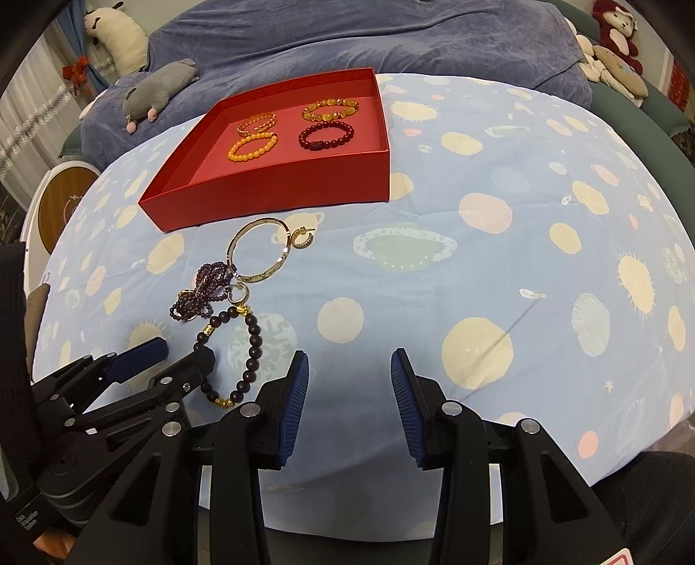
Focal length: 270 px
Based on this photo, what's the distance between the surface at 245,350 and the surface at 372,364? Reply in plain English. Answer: The direct distance between the surface at 245,350 and the surface at 372,364 works out to 86 millimetres.
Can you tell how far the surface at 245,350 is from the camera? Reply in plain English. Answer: Looking through the camera, the surface at 245,350 is about 171 millimetres away.
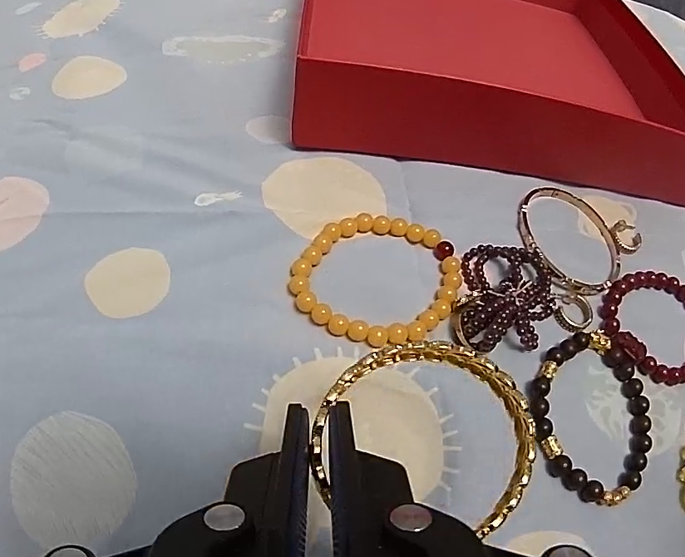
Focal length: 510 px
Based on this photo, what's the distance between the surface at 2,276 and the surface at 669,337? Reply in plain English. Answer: The direct distance between the surface at 2,276 and the surface at 669,337 works out to 300 millimetres.
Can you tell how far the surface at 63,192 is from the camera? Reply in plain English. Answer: Looking through the camera, the surface at 63,192 is about 210 millimetres away.
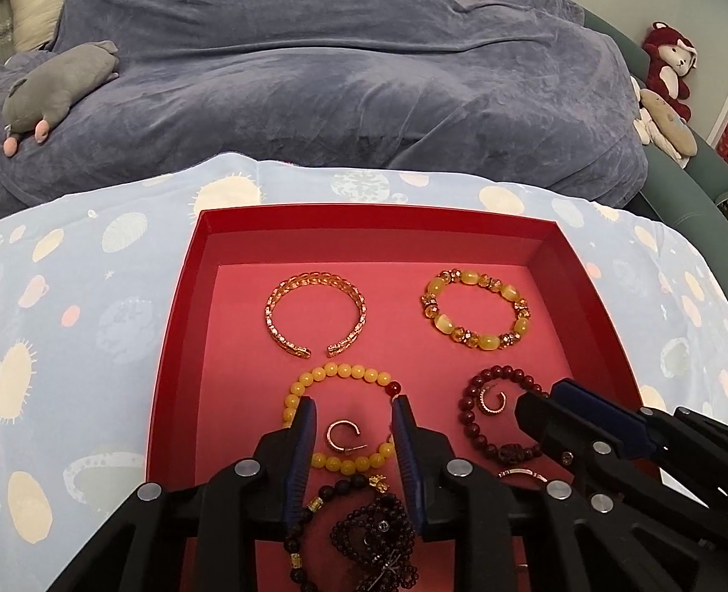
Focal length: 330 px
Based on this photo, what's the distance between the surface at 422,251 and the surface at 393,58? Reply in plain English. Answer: The direct distance between the surface at 422,251 and the surface at 393,58 works out to 840 millimetres.
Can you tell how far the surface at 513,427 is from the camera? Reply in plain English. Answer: Looking through the camera, the surface at 513,427 is about 170 millimetres away.
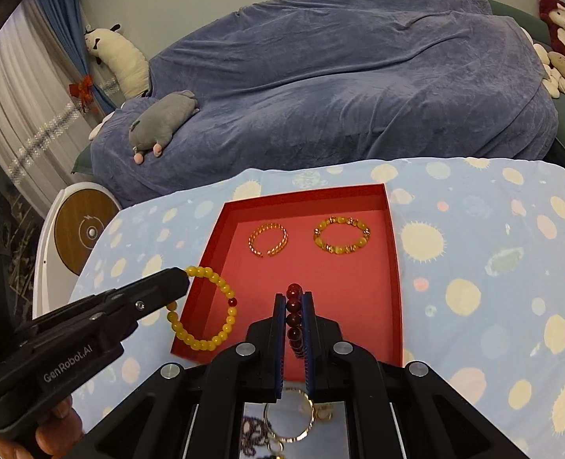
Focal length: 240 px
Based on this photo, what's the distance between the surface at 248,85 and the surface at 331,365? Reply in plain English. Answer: The direct distance between the surface at 248,85 and the surface at 331,365 works out to 1319 millimetres.
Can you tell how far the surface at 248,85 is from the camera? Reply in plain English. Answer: Looking through the camera, the surface at 248,85 is about 1103 millimetres away.
